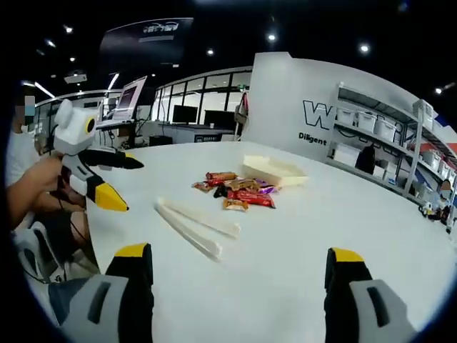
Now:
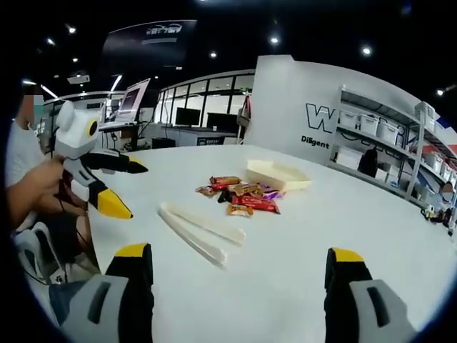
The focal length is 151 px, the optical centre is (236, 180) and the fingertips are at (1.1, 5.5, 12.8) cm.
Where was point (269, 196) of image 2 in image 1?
[265, 190]
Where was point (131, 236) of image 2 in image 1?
[128, 231]
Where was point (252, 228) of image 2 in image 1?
[248, 222]
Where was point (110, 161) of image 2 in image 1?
[107, 158]
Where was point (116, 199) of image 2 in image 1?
[112, 192]
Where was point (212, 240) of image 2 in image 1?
[208, 234]
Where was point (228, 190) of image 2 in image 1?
[224, 185]
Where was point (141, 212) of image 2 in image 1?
[138, 207]
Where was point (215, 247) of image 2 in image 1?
[211, 241]
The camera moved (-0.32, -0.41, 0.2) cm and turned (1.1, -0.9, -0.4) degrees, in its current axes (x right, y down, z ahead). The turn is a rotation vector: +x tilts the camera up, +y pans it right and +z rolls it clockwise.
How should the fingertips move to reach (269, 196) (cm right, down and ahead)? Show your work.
In image 1: (265, 190)
Lens distortion: small
Without the rotation = (265, 190) rotated by (-1.1, 0.9, 0.4) degrees = (267, 193)
Disparity in y = 193 − 196 = -3 px, too small to triangulate
Depth ≈ 31.5 cm
Right of the camera = (x − centre x) × depth / focal length = (269 − 236) × 31.5 / 151 = 6.9 cm
Down from the camera = (y − centre y) × depth / focal length = (196 − 180) × 31.5 / 151 = 3.3 cm
From the fingertips = (right, down, depth) − fingertips = (6.9, 3.3, 31.5) − (1.1, 5.5, 12.8) = (5.8, -2.2, 18.7) cm
Is that point where the fingertips would close? no
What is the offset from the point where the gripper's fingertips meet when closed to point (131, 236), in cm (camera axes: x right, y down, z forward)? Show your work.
In image 1: (128, 231)
Lens distortion: too large to triangulate
Depth ≈ 15.0 cm
Right of the camera ≈ -13.7 cm
Down from the camera ≈ 7.4 cm
From the fingertips = (right, down, depth) − fingertips = (-13.7, 7.4, 15.0) − (1.1, 5.5, 12.8) = (-14.8, 1.9, 2.2) cm
Is that point where the fingertips would close? no
